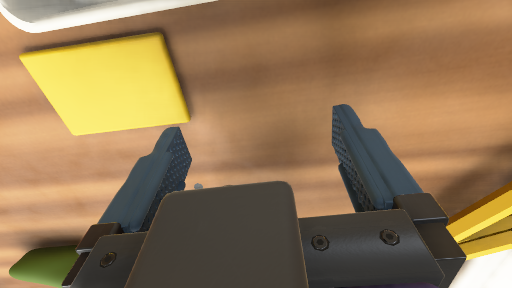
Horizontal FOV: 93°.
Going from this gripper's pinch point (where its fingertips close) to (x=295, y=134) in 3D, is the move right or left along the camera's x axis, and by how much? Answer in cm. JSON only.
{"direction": "right", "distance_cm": 3.0}

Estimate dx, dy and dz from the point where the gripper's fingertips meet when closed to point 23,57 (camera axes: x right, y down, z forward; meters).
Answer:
(-0.145, -0.048, -0.007)

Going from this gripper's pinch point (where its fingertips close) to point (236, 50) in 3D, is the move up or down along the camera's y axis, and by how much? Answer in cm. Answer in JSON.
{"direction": "up", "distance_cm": 5.3}

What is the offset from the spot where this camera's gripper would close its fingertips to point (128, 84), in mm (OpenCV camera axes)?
(-85, -33, 3)

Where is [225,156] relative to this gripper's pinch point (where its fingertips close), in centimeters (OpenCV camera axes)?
(-2.6, 1.7, 4.5)

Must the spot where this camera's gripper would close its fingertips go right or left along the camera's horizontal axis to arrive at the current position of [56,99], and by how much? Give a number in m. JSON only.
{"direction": "left", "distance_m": 0.138}

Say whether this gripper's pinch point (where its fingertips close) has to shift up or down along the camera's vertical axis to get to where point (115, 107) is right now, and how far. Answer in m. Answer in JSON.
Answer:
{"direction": "up", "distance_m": 0.019}

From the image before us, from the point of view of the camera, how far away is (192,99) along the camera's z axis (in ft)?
0.568

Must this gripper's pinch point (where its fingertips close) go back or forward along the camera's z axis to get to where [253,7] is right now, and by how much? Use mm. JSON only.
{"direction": "back", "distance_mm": 19}

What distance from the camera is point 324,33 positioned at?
14.7cm

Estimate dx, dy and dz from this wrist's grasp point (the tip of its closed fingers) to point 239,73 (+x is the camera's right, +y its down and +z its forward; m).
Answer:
(-0.012, -0.041, 0.004)

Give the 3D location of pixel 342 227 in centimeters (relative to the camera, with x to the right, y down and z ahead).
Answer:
(2.4, 2.3, 6.8)

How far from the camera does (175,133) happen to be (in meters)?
0.148

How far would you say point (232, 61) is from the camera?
0.516ft

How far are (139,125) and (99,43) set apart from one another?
2.27 inches

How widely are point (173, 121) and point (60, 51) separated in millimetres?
77

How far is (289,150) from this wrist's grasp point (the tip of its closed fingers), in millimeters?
50

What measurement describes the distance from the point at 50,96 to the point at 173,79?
0.087m

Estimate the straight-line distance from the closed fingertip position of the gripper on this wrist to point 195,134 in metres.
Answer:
0.058

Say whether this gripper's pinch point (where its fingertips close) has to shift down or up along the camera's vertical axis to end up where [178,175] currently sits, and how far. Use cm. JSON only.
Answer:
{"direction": "down", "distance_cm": 2.5}
